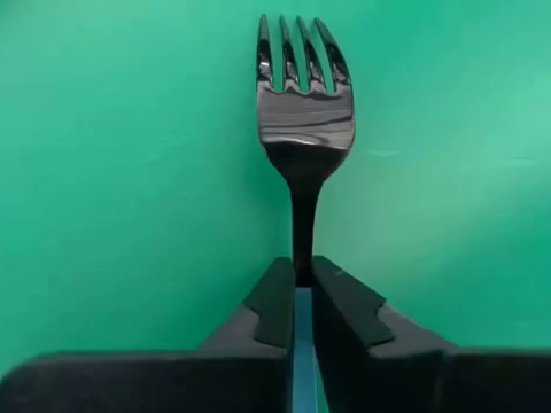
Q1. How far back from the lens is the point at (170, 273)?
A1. 10.3 cm.

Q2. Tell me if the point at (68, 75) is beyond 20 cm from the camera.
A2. no

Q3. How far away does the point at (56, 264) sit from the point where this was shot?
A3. Its depth is about 9.8 cm.

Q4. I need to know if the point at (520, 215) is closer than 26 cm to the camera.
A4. yes

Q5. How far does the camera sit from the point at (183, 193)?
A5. About 10.8 cm.

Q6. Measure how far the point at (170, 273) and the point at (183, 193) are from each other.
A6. Looks like 2.3 cm.

